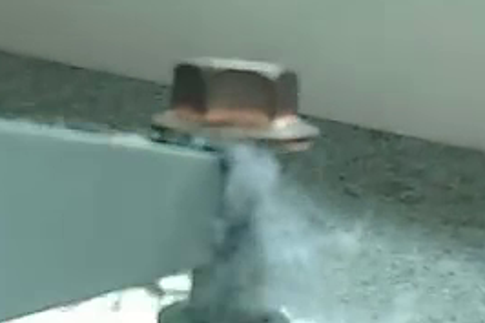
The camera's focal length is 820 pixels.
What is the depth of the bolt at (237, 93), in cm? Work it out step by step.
True size ≈ 1.1 cm
Edges: (234, 141), (240, 61)
Size in the image = √((240 - 234)² + (141 - 61)²) = 80 px
Depth = focal length × true size / size in the image = 820 × 1.1 / 80 = 11.3 cm
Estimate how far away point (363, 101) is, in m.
0.497
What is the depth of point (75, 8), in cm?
59.0
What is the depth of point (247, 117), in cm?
10.9
